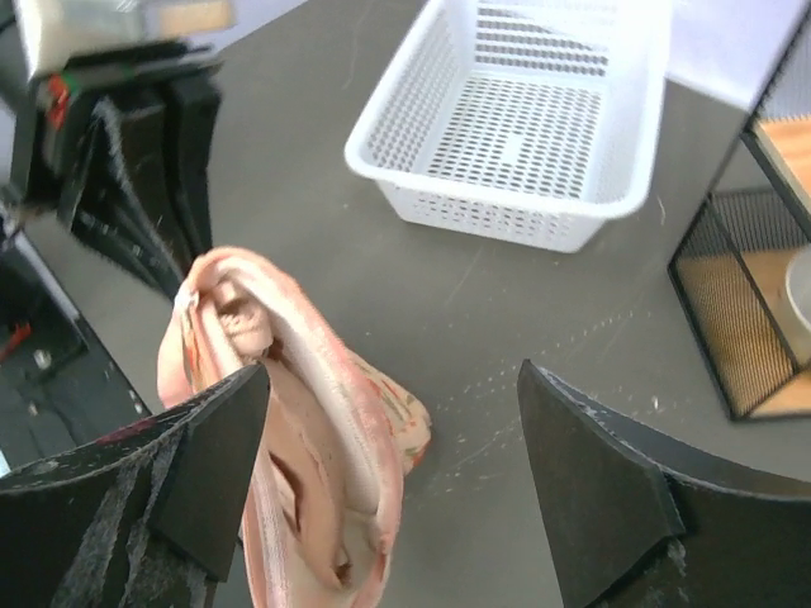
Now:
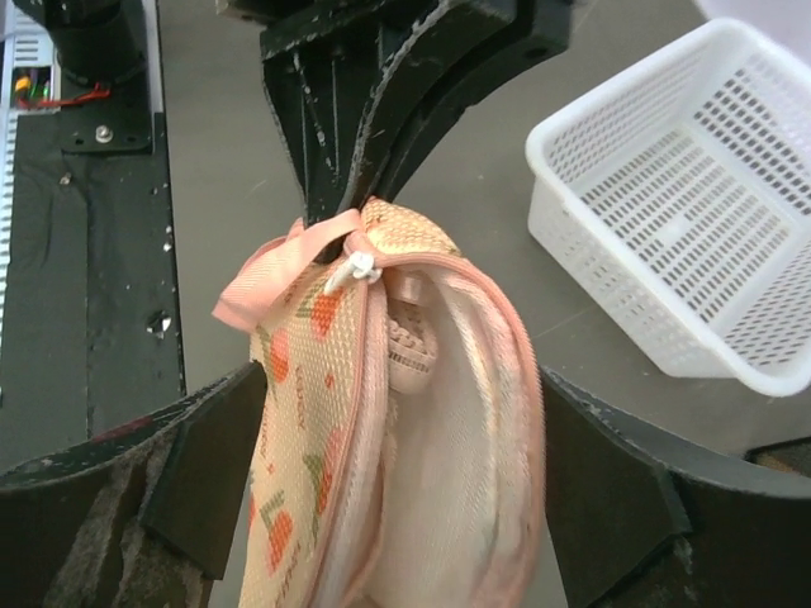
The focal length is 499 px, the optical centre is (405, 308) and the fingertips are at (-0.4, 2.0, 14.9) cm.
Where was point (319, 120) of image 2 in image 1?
[129, 239]
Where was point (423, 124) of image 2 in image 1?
[184, 197]
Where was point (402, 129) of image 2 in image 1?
[174, 209]
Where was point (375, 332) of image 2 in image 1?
[213, 330]
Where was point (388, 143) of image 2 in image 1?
[173, 223]
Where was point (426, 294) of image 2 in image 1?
[238, 288]
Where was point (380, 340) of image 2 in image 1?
[218, 331]
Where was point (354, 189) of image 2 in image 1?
[177, 264]
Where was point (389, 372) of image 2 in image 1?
[233, 345]
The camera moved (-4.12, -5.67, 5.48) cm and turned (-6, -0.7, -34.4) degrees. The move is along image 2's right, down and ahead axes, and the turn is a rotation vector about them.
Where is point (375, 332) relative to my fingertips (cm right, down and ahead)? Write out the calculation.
In image 1: (213, 330)
Lens distortion: small
Without the rotation = (213, 330) rotated by (6, 0.7, 34.4) degrees = (254, 169)
Parallax in y = 169 − 332 = -163 px
Pixels from centre = 169 − 308 = -139 px
Depth = (focal length × move down − pixels from centre × move ahead) / parallax = (499 × (-5.67) − (-139) × 5.48) / (-163) = (-2829.33 − (-761.72)) / (-163) = -2067.61 / (-163) = 12.7 cm
Right of the camera = (x − centre x) × depth / focal length = (375 − 405) × 12.7 / 499 = -0.8 cm
Down from the camera = (y − centre y) × depth / focal length = (332 − 308) × 12.7 / 499 = 0.6 cm
Offset = (right, down, depth) − fingertips = (-0.8, 0.6, 12.7) − (-0.4, 2.0, 14.9) = (-0.4, -1.4, -2.2) cm
Is that point where the fingertips would close? no
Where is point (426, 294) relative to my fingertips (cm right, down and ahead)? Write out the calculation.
In image 1: (238, 288)
Lens distortion: small
Without the rotation = (238, 288) rotated by (6, 0.7, 34.4) degrees = (298, 147)
Parallax in y = 147 − 294 = -147 px
Pixels from centre = 147 − 308 = -161 px
Depth = (focal length × move down − pixels from centre × move ahead) / parallax = (499 × (-5.67) − (-161) × 5.48) / (-147) = (-2829.33 − (-882.28)) / (-147) = -1947.05 / (-147) = 13.2 cm
Right of the camera = (x − centre x) × depth / focal length = (426 − 405) × 13.2 / 499 = 0.6 cm
Down from the camera = (y − centre y) × depth / focal length = (294 − 308) × 13.2 / 499 = -0.4 cm
Offset = (right, down, depth) − fingertips = (0.6, -0.4, 13.2) − (-0.4, 2.0, 14.9) = (1.0, -2.4, -1.7) cm
Is that point where the fingertips would close? no
